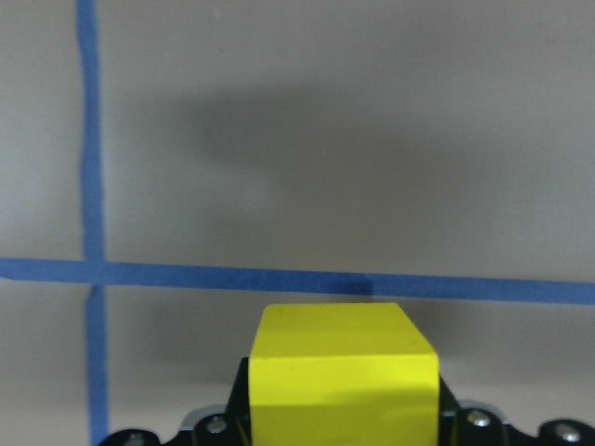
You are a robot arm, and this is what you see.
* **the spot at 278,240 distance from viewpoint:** 0.19m
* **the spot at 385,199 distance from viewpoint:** 0.19m
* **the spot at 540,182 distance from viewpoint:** 0.18m
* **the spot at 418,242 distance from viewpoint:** 0.19m
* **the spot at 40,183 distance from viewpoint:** 0.19m
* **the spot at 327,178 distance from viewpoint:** 0.18m
